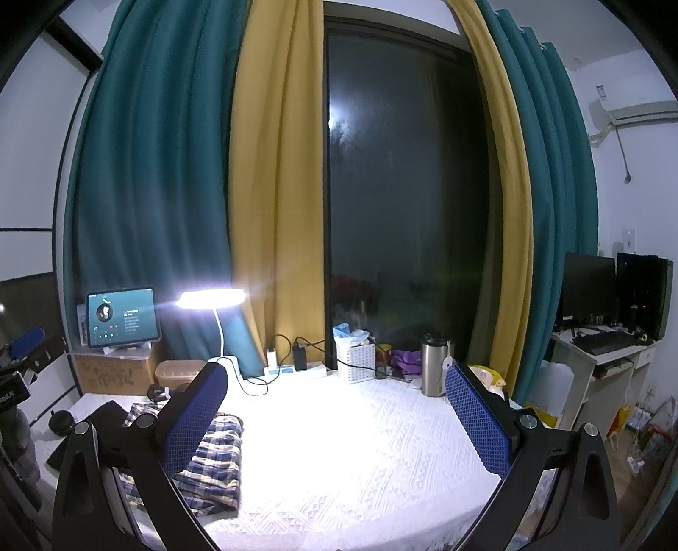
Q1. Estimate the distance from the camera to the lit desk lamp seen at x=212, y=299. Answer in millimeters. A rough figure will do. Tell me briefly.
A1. 565 mm.

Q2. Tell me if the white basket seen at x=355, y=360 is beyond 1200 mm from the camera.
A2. no

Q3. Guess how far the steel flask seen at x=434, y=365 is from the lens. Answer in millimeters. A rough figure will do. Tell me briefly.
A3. Estimated at 589 mm.

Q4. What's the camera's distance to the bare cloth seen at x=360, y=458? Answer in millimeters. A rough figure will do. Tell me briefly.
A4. Estimated at 425 mm.

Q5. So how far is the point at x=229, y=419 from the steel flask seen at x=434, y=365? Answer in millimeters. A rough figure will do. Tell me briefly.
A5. About 491 mm.

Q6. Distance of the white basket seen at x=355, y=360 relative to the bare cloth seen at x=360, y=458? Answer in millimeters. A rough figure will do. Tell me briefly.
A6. About 317 mm apart.

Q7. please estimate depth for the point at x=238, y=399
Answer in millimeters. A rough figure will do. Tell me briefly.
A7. It's about 624 mm away.

